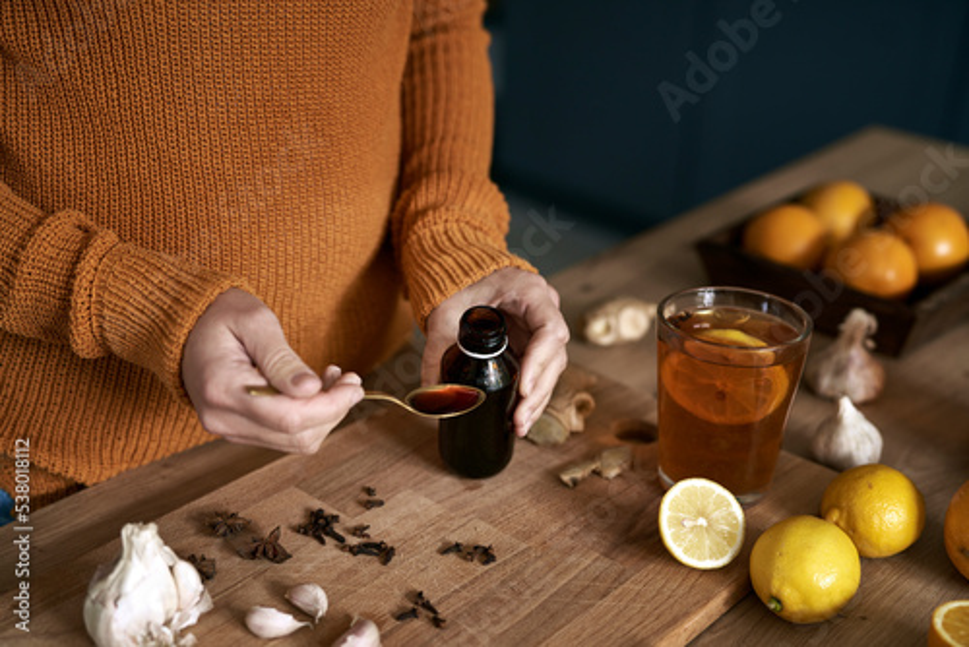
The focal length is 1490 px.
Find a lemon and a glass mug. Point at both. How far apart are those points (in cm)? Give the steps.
Lemon: pixel (805, 568), depth ≈ 79.0 cm
Glass mug: pixel (727, 384), depth ≈ 86.2 cm
Difference in the image plane ≈ 9.9 cm
Depth difference = 86.2 - 79.0 = 7.2 cm
Total distance = sqrt(difference in the image plane^2 + depth difference^2) = sqrt(9.9^2 + 7.2^2) = 12.2 cm
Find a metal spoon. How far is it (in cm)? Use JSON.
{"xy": [417, 400], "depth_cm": 90.2}
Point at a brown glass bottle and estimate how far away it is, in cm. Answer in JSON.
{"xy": [499, 384], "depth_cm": 88.4}
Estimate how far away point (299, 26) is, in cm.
90.6
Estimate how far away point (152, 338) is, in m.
0.833
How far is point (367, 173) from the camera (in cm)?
98.6
